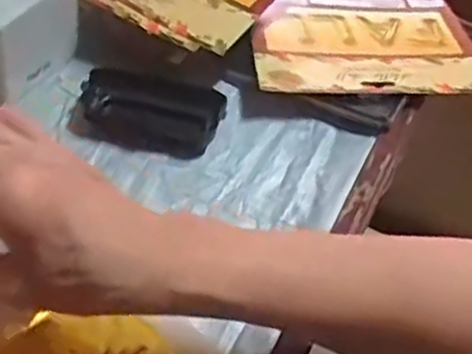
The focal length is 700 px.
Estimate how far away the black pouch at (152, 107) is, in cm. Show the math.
Edges: (78, 98), (218, 127)
Physical size ≈ 11.3 cm
Apparent size = sqrt((218 - 78)^2 + (127 - 98)^2) = 143 px
Distance = focal length * physical size / apparent size = 700 * 11.3 / 143 = 55.3 cm
